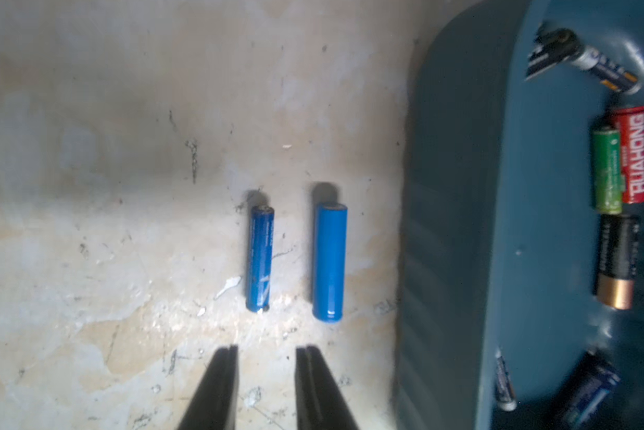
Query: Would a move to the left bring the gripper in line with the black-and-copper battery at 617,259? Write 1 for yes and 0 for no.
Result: 0
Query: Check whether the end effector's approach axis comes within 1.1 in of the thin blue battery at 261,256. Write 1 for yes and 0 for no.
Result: 1
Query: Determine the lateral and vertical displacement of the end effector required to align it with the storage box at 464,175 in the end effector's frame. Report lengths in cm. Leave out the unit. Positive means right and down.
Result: [6.3, -3.1]
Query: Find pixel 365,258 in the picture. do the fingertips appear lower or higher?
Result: lower
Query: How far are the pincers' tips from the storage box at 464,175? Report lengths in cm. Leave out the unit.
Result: 8.2
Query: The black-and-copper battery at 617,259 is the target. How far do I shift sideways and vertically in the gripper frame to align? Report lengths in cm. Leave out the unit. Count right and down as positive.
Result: [18.1, 3.8]
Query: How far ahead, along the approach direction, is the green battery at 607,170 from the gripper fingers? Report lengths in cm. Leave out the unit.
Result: 9.6
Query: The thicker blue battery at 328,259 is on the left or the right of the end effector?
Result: right
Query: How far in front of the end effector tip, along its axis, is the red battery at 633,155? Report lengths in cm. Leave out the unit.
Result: 9.7
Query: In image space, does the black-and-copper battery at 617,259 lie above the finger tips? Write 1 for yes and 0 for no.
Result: 1
